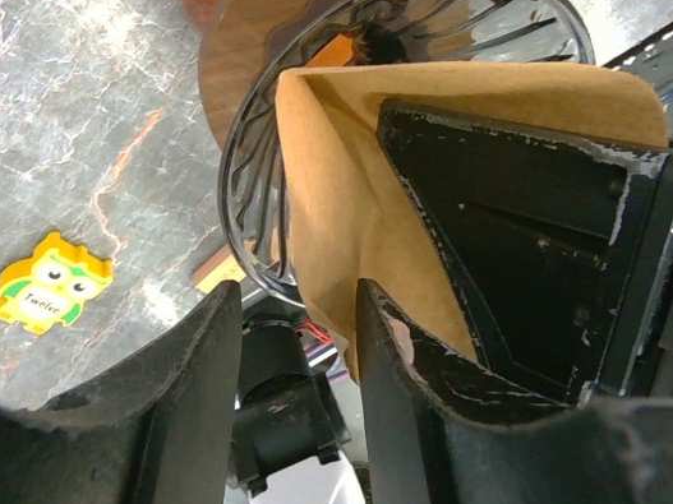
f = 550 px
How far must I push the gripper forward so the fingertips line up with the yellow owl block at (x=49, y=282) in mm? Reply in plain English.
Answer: 116 mm forward.
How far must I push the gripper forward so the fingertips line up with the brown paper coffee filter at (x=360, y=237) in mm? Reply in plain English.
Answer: 8 mm forward.
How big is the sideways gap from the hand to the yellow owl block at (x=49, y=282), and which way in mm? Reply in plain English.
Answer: Roughly 164 mm to the left for the yellow owl block at (x=49, y=282).
